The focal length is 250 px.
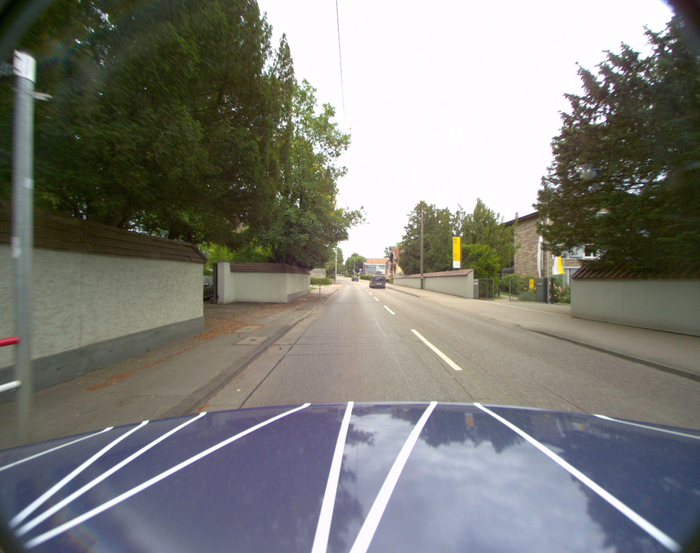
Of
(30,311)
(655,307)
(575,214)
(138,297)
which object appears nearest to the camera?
(30,311)

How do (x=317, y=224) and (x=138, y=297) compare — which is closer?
(x=138, y=297)

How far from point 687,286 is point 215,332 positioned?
12270mm

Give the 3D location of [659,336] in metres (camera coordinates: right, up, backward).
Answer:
(8.38, -1.56, -6.70)

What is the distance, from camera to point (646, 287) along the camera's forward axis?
6.94 meters

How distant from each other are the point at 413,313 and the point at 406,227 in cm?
3188

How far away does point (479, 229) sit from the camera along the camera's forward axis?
22742 millimetres

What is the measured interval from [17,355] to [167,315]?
2336mm

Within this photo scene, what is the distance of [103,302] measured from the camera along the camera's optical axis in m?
3.87

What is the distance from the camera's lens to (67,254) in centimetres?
336

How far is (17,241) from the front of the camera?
2.89 meters

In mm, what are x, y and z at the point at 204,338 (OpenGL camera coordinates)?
(-3811, -1522, -6362)

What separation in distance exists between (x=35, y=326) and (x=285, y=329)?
5022 millimetres

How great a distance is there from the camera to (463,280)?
61.6 ft

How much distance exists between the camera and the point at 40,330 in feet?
10.1

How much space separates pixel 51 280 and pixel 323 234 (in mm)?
11351

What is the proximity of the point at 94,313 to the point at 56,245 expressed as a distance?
105 centimetres

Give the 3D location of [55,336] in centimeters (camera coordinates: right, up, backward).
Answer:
(-391, -76, -325)

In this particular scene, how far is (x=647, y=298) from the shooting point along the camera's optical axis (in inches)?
273

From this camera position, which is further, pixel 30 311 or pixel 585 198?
pixel 585 198

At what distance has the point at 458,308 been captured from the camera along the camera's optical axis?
1330cm

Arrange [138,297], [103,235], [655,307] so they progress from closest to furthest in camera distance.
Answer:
[103,235]
[138,297]
[655,307]

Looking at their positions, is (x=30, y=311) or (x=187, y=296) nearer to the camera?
(x=30, y=311)
